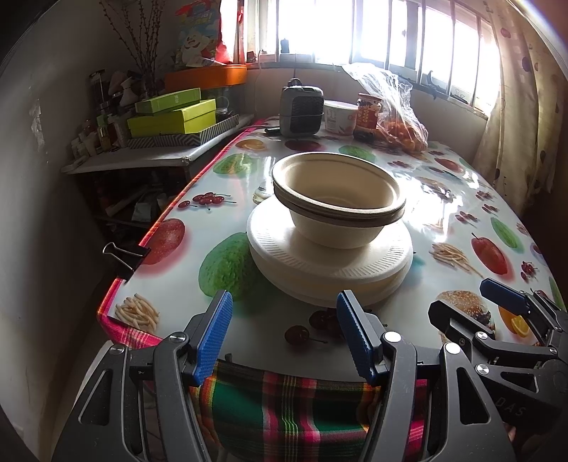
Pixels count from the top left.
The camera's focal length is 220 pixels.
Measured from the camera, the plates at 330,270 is 17.3 cm away.
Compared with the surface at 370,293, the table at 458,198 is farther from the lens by 17.4 cm.
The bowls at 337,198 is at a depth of 25.0 cm.
